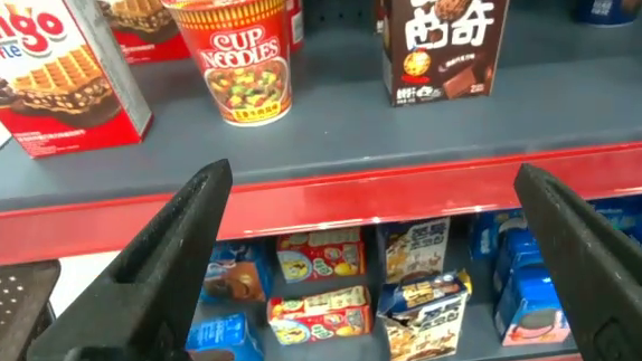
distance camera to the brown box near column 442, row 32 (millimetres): 289
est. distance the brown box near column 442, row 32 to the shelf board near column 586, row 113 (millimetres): 138
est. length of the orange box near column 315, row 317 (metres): 0.157
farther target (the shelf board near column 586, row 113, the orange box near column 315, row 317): orange box
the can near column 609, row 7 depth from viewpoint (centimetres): 41.2
